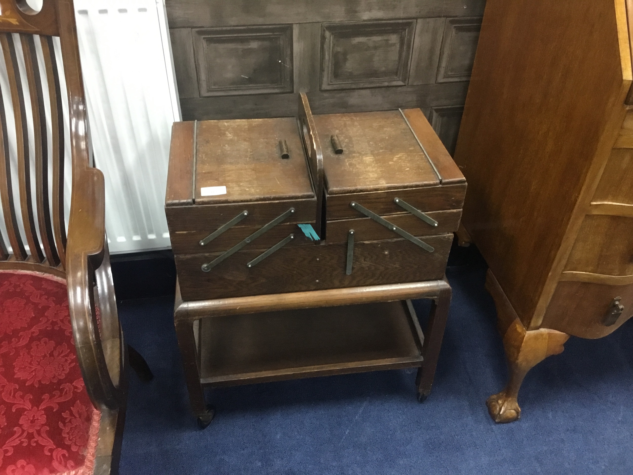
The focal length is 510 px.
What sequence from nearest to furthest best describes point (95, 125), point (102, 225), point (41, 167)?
point (102, 225) → point (41, 167) → point (95, 125)

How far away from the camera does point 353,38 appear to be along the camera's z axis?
117cm

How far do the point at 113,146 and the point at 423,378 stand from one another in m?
0.91

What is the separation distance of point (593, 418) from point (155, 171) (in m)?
1.24

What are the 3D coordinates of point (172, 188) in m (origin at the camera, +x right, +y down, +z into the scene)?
(-0.24, -0.08, 0.86)

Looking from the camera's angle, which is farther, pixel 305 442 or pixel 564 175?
pixel 305 442

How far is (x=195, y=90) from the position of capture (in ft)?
3.87

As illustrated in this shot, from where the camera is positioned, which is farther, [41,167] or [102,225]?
[41,167]

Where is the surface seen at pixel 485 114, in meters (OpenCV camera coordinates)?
(0.40, -0.29, 1.19)

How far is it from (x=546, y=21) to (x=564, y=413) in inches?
36.5

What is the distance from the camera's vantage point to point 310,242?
3.04 feet

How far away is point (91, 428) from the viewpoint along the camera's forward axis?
0.78m

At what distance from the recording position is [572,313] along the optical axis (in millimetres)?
1058

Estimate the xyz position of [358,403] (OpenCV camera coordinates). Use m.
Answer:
(0.11, 0.42, 1.28)

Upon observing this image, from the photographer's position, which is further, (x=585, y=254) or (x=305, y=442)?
(x=305, y=442)

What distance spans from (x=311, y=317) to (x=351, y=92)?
1.89 ft

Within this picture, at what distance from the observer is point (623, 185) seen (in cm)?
86

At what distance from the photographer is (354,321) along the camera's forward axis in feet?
4.24

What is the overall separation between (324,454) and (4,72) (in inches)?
41.5

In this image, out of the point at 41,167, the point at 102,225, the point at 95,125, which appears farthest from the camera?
the point at 95,125

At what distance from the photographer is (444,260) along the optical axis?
1.00 meters

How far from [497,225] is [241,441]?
79 cm

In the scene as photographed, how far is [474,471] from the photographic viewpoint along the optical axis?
1155 millimetres
